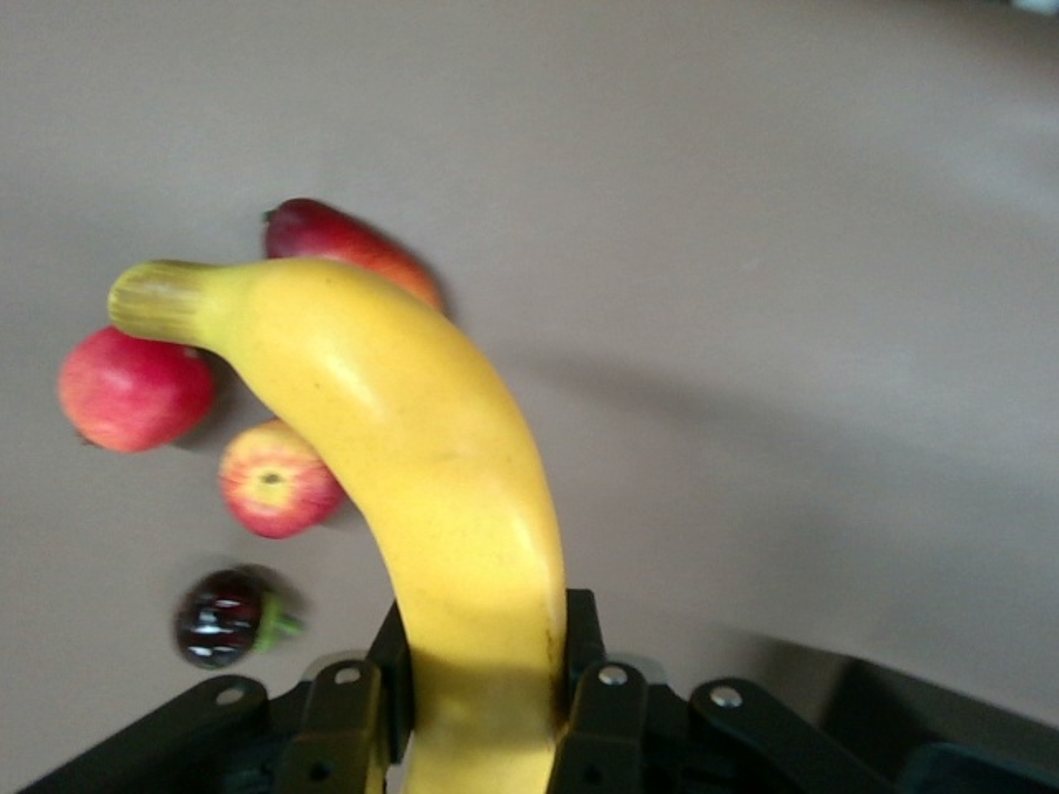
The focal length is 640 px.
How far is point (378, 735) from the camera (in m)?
0.107
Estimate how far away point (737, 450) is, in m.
0.419
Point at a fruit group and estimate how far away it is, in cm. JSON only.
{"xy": [303, 227], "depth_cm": 36.1}
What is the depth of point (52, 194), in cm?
41.5
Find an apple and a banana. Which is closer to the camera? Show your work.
Apple: at (277, 487), depth: about 36.9 cm
Banana: at (414, 420), depth: about 11.5 cm
Depths: 11.5 < 36.9
Closer: banana
